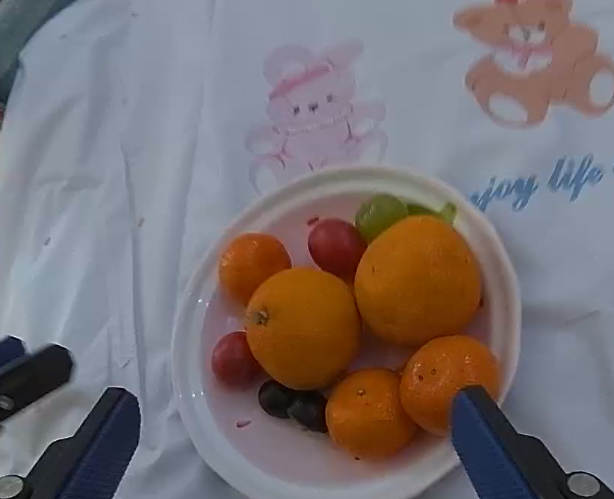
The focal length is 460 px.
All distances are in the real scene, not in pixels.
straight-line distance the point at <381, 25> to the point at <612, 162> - 21.4 centimeters
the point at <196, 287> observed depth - 28.7 centimeters
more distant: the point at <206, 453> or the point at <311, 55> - the point at <311, 55>
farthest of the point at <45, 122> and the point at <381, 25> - the point at <45, 122>
